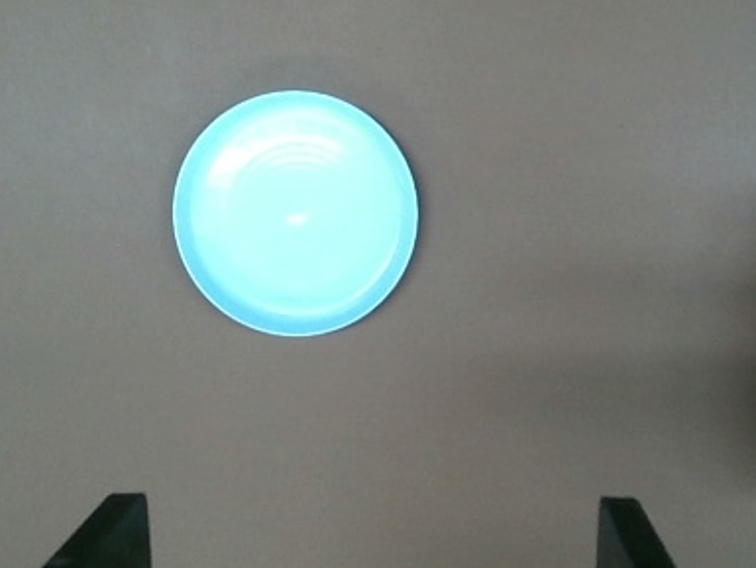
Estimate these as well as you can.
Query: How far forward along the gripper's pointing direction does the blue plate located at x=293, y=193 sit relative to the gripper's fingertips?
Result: 43.0 cm
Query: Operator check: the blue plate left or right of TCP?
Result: left
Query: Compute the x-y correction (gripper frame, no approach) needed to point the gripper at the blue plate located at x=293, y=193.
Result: left by 8.8 cm, up by 7.0 cm
